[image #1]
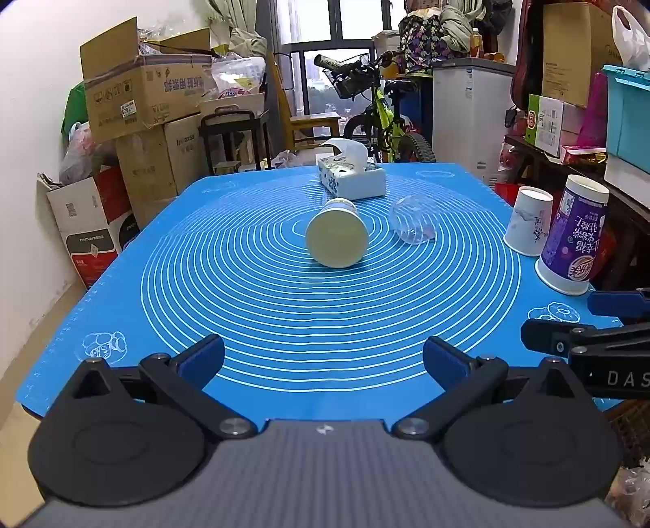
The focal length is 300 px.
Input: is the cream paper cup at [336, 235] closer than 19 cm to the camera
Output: no
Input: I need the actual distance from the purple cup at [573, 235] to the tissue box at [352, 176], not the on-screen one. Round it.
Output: 35 cm
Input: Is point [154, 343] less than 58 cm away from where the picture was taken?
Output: yes
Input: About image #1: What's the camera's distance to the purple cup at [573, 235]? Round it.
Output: 25 cm
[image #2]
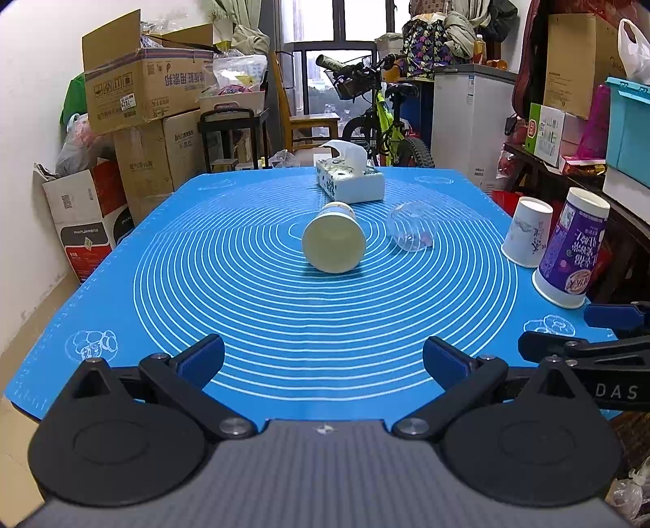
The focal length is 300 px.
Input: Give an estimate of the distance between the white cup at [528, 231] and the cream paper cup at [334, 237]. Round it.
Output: 25 cm
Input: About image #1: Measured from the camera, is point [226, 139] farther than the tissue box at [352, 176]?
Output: yes
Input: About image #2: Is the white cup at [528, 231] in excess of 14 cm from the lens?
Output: yes
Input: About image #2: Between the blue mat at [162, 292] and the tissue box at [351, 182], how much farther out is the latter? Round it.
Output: 17 cm
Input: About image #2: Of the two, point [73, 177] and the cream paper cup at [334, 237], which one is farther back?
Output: point [73, 177]
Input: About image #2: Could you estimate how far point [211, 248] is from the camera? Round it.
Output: 40 cm
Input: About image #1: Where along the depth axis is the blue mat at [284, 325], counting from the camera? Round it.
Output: 28 cm
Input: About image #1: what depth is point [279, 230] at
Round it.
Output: 44 cm
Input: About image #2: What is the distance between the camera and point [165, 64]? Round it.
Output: 67 cm
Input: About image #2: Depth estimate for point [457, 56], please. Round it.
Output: 153 cm
